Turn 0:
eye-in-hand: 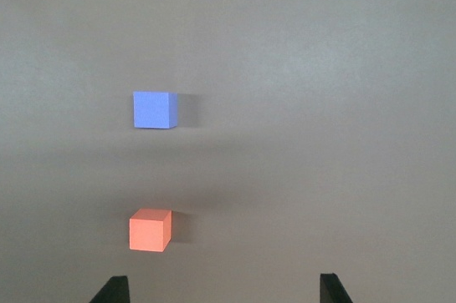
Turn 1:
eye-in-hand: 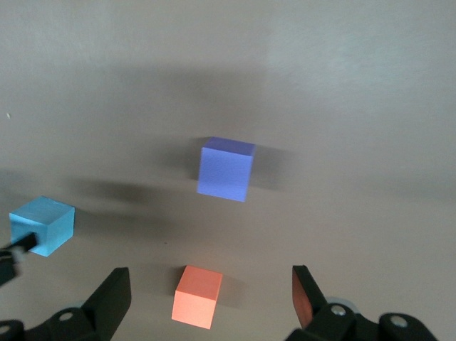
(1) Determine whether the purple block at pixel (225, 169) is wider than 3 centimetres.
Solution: yes
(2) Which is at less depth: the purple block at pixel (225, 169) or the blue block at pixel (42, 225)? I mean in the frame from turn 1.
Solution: the purple block
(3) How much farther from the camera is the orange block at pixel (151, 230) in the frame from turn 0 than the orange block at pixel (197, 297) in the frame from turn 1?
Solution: 17.6 centimetres
